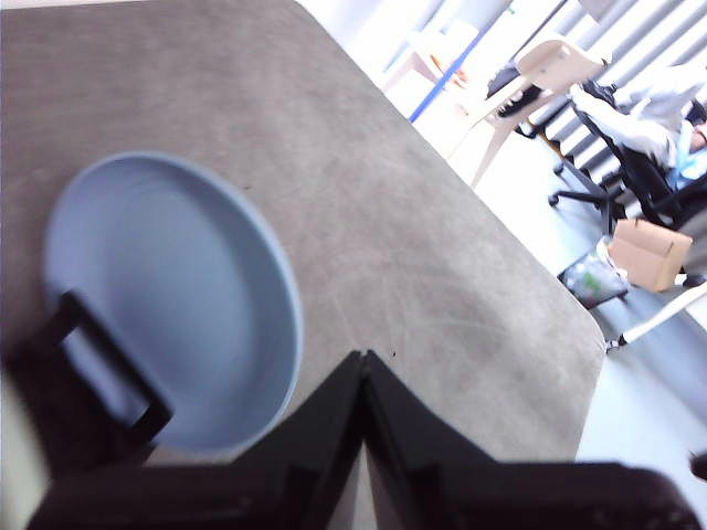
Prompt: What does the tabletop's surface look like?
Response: dull grey-brown with faint smudges

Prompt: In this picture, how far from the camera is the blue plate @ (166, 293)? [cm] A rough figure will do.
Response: 34 cm.

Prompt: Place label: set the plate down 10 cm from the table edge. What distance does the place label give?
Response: 10 cm

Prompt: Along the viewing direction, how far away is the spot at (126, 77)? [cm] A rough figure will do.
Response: 55 cm.

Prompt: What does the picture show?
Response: A tilted view of a grey-brown table with a blue plate and dark gripper parts on it, with chairs and a cardboard box in the background.

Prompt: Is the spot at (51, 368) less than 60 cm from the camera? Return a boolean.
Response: True

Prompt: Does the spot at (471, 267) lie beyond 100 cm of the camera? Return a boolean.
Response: False

